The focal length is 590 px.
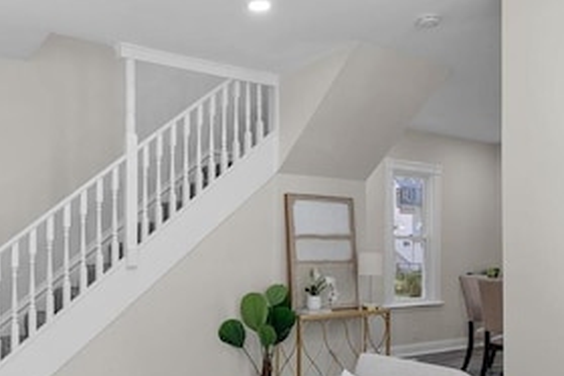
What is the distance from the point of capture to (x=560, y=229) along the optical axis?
294 centimetres

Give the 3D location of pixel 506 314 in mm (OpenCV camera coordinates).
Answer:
(1204, 690, 3127)

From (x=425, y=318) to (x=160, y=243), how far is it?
398cm

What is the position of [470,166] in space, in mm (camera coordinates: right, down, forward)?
(2489, -243, 7937)

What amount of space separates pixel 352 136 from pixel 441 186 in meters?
2.84

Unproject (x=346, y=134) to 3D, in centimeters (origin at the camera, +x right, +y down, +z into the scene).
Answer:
(55, -43, 511)

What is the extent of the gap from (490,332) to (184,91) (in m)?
3.78

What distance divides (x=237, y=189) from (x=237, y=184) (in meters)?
0.03

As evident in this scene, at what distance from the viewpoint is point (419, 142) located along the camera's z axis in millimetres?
7421

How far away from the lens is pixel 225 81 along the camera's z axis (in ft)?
16.7

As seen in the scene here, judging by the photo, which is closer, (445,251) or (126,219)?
(126,219)

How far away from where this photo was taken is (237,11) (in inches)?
152

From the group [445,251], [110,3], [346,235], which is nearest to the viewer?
[110,3]

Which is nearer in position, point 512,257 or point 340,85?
point 512,257

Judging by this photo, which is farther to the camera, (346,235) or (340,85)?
(346,235)

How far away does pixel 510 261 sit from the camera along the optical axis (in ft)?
10.4

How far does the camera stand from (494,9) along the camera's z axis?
3866 millimetres

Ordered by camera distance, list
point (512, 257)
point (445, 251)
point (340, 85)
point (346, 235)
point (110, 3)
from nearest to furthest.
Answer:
point (512, 257) → point (110, 3) → point (340, 85) → point (346, 235) → point (445, 251)

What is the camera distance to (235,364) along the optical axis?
15.7 ft

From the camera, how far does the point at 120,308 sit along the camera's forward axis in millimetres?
4238

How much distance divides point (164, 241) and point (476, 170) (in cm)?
498

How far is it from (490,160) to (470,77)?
3204mm

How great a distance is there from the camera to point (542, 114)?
10.1 ft
